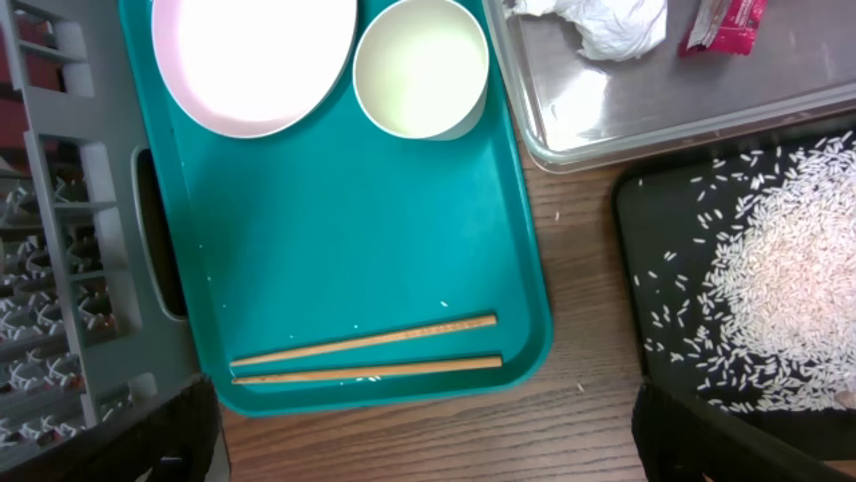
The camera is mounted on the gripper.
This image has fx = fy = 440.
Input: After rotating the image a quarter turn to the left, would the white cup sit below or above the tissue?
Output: below
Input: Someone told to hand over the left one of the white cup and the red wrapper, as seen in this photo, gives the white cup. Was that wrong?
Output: no
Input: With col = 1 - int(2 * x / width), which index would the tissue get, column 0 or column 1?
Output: column 0
